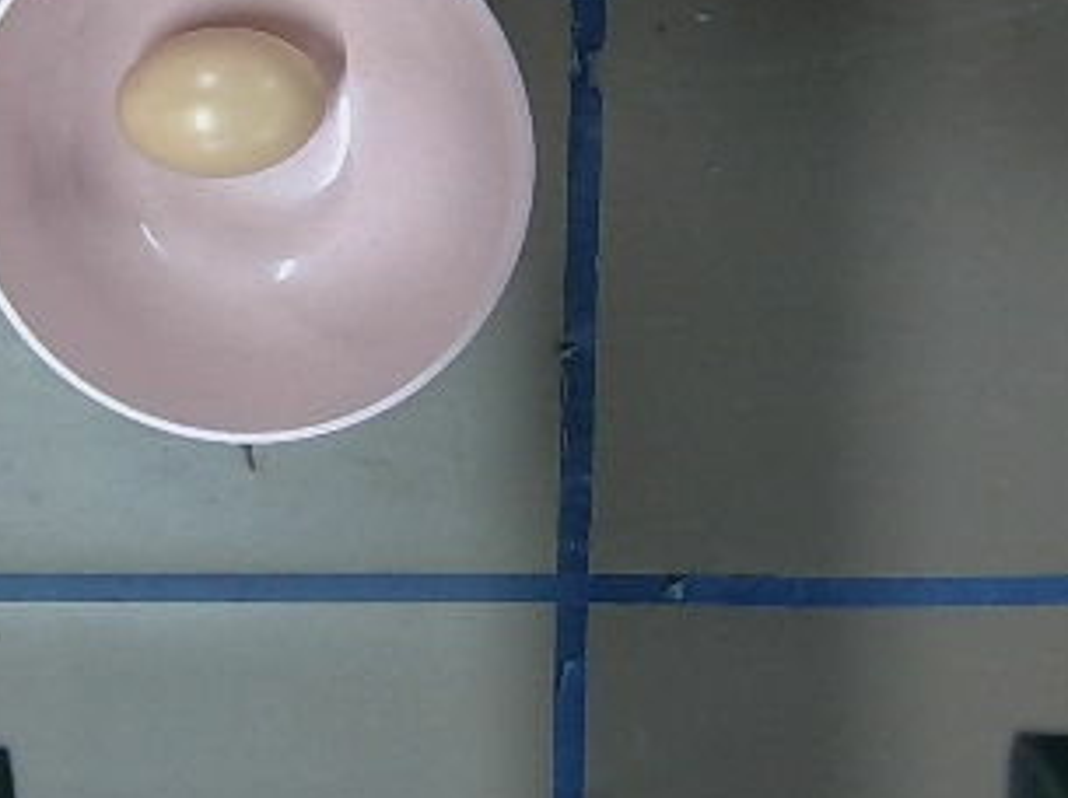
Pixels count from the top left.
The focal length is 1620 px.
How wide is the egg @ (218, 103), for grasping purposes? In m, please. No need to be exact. 0.06 meters.
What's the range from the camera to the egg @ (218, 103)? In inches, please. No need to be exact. 17 inches.
